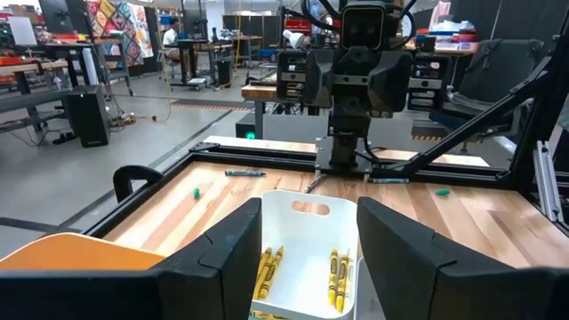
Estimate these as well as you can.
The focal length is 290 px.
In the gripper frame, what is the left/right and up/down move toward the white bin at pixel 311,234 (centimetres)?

Move the gripper 2.7 cm right and 19.7 cm down.

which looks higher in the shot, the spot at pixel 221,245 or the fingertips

The fingertips are higher in the shot.

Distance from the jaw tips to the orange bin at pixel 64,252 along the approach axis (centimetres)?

Still 17.8 cm.

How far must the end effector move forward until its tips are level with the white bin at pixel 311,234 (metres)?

Around 0.279 m forward.

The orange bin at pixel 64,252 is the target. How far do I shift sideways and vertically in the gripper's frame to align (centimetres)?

Shift 26.9 cm left and 15.6 cm down.

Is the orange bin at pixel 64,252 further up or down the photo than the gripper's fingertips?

In the photo, the orange bin at pixel 64,252 appears further down.

